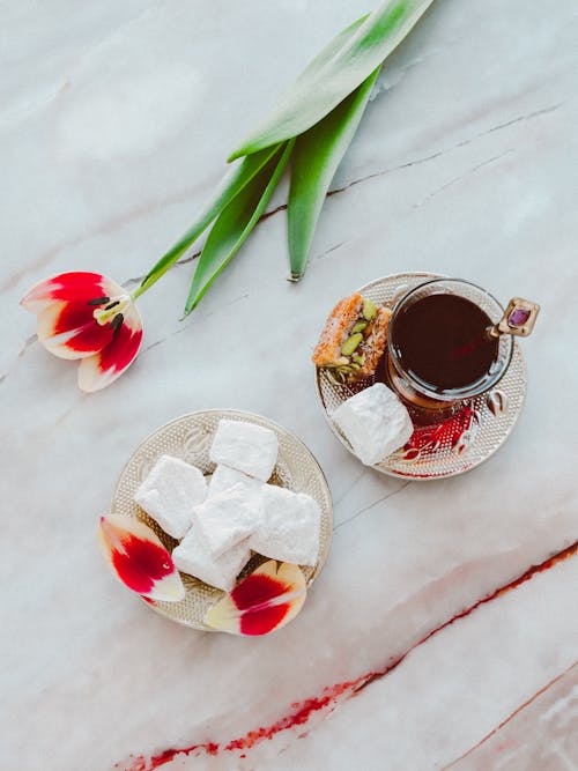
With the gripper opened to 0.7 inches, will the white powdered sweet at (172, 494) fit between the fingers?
No.
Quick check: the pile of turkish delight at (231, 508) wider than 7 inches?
No.
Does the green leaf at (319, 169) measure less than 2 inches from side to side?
Yes.
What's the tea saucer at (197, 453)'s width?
~4.1 inches.
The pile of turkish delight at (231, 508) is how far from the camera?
~23.9 inches.
